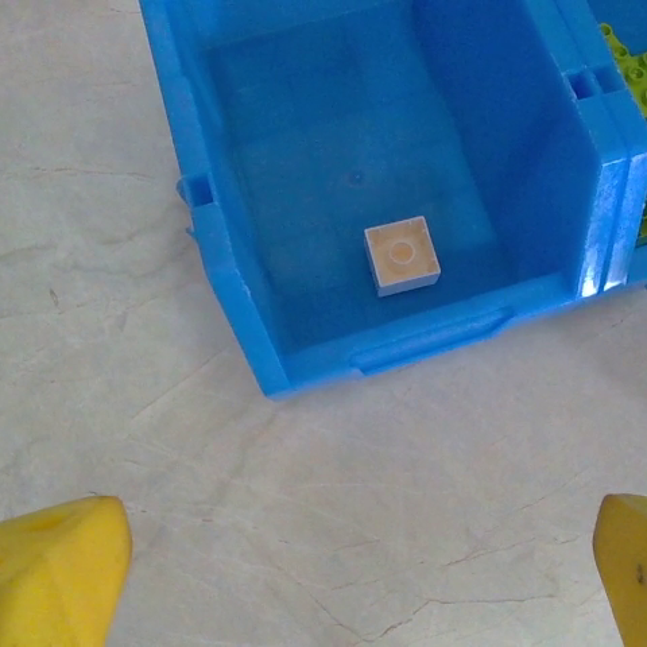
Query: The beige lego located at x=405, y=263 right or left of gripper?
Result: right
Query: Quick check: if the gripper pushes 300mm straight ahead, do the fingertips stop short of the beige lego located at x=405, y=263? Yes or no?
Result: no
